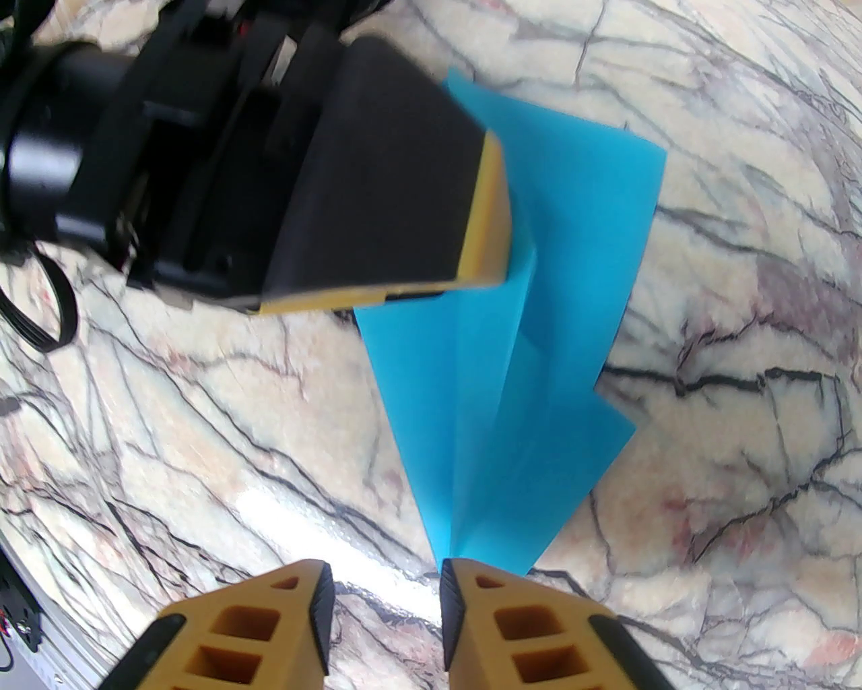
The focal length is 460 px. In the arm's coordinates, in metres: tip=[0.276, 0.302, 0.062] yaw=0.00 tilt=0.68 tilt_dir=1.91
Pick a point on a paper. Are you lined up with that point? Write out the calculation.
Paper: at (504, 432)
Spot straight below the gripper: (443, 516)
Error right in the picture ≈ 0.021 m
Error up in the picture ≈ 0.029 m
Picture right, in the arm's axes = (cos(yaw), sin(yaw)) = (cos(0.00), sin(0.00)) = (1.000, 0.000)
Picture up, in the arm's axes = (-sin(yaw), cos(yaw)) = (0.000, 1.000)
Move = error right × picture right + error up × picture up = 0.021 × (1.000, 0.000) + 0.029 × (0.000, 1.000) = (0.021, 0.029) m
New position = tip + move = (0.276, 0.302) + (0.021, 0.029) = (0.297, 0.331) m
Length of the move = √(0.021² + 0.029²) = 0.036 m
Lined up (within 0.02 m)? 0.036 ≥ 0.02, so no
